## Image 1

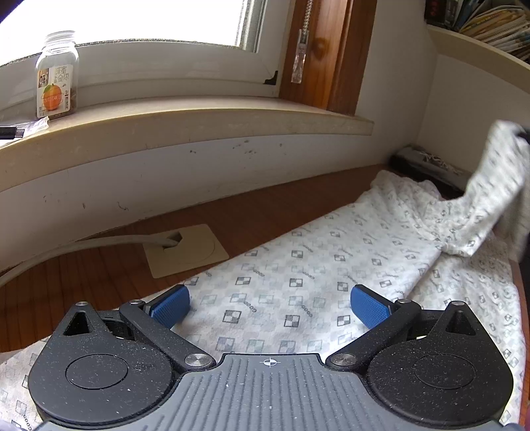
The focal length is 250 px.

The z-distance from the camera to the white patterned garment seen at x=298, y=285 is 0.179 m.
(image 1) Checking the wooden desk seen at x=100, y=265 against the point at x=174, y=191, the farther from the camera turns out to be the point at x=174, y=191.
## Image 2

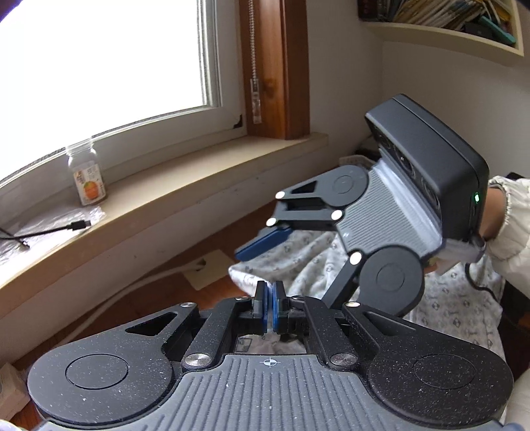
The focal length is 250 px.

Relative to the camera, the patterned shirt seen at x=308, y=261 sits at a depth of 0.323 m.
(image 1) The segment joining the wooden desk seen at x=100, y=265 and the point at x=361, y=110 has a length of 0.467 m.
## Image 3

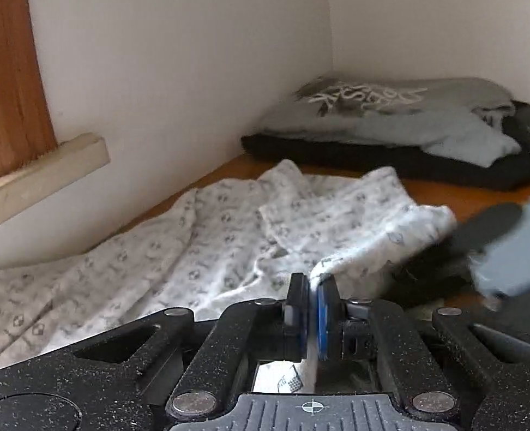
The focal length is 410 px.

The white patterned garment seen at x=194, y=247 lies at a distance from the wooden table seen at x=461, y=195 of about 0.277 m.
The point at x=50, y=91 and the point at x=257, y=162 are 0.298 m apart.
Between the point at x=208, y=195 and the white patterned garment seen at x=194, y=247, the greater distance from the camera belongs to the point at x=208, y=195.
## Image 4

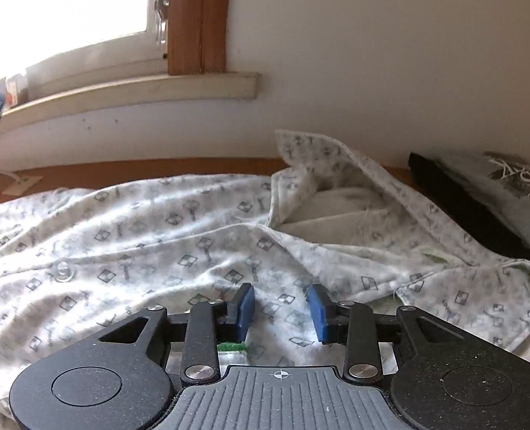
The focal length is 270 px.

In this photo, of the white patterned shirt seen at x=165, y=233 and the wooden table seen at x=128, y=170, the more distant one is the wooden table.
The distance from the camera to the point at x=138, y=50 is 0.376 m.
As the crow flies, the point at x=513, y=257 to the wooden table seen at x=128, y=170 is 0.426 m.
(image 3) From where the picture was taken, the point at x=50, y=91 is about 0.330 m away.
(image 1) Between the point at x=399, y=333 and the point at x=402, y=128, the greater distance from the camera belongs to the point at x=402, y=128.
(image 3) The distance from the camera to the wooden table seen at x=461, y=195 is 0.398 m.
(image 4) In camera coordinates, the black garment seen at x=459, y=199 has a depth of 0.265 m.
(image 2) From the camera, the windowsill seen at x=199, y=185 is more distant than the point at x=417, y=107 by 0.171 m.
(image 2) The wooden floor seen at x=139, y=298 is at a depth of 0.285 m.
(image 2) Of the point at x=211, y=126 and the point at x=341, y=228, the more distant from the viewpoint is the point at x=211, y=126.
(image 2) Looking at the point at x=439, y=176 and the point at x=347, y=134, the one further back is the point at x=347, y=134.
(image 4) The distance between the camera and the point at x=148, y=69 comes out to 0.394 m.
